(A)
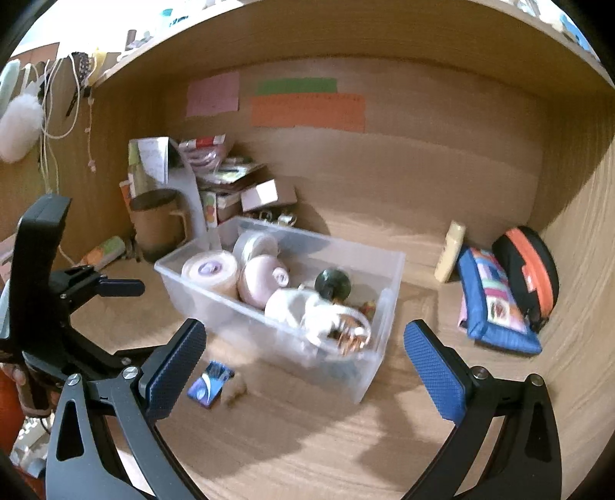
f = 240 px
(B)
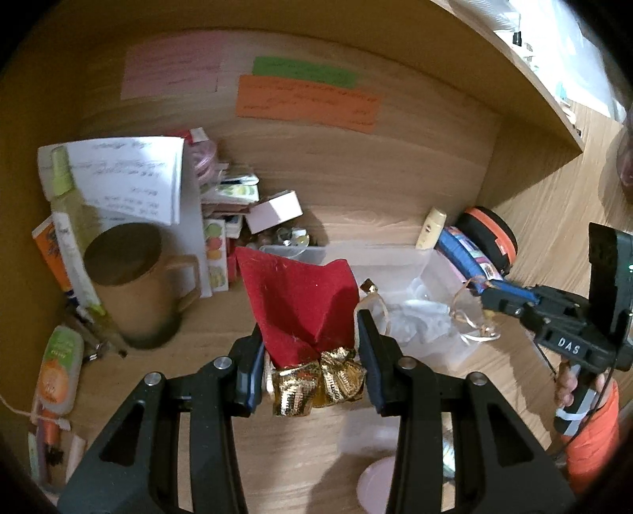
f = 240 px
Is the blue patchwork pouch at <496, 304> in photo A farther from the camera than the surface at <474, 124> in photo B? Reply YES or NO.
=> NO
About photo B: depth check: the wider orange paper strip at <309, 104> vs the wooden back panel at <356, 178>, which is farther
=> The wooden back panel
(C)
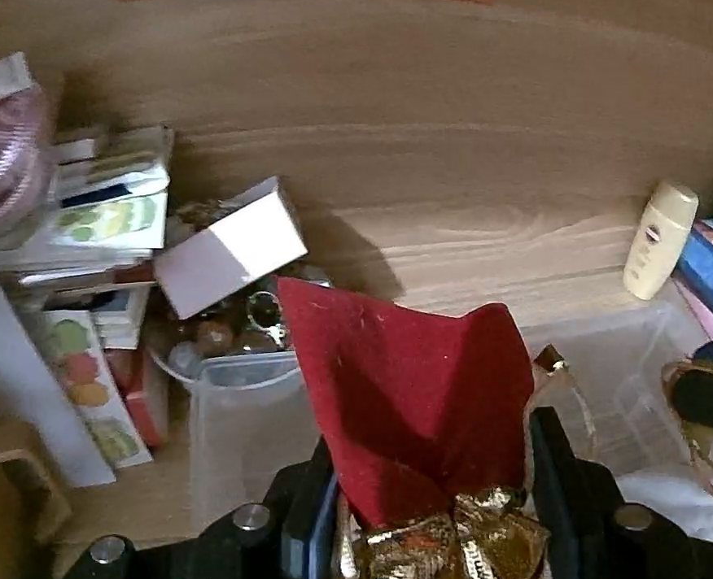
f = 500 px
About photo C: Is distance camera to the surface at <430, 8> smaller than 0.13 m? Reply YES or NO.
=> NO
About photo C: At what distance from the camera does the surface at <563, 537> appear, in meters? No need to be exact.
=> 0.07 m
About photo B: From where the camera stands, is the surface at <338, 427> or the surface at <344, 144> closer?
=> The surface at <338, 427>
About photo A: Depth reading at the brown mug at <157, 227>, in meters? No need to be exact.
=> 0.34 m
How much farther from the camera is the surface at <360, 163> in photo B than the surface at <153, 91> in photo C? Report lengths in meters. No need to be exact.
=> 0.13 m
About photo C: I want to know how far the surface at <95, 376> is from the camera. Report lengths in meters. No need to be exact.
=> 0.20 m
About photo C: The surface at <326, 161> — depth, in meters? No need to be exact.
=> 0.29 m
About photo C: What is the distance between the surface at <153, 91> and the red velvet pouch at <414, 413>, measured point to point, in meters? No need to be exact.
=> 0.22 m
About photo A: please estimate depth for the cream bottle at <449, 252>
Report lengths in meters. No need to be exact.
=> 0.32 m
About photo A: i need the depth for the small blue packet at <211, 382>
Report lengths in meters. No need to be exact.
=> 0.19 m
